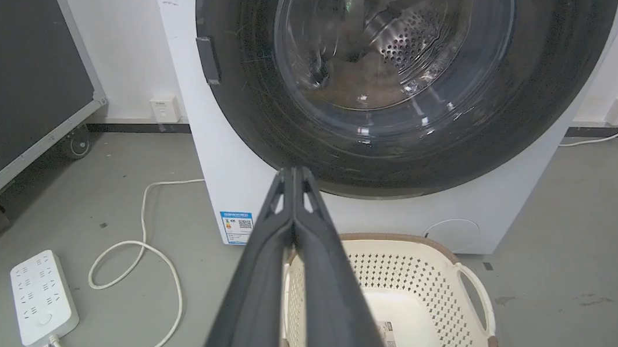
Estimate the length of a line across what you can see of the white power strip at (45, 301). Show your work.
Real span ≈ 10.9 cm
Edge pixels: (16, 311), (69, 293)
Span in pixels = sqrt((69 - 16)^2 + (311 - 293)^2) = 56 px
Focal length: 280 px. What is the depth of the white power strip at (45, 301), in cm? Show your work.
Distance from the camera = focal length * real span / span in pixels = 280 * 10.9 / 56 = 54.5 cm
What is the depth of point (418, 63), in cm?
43.5
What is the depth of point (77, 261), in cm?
69.2
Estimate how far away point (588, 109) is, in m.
0.959
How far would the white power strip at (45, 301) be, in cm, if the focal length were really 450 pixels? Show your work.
Distance from the camera = focal length * real span / span in pixels = 450 * 10.9 / 56 = 87.6 cm
